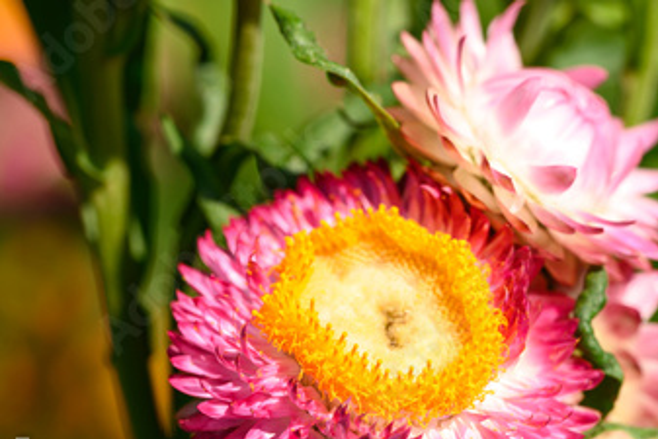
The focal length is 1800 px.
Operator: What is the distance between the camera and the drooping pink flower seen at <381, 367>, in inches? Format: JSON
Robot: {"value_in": 7.3}
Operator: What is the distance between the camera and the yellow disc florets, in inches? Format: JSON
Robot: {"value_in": 7.5}
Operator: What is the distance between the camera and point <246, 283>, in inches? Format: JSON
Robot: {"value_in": 7.3}
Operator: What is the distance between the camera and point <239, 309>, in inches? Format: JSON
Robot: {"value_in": 7.2}
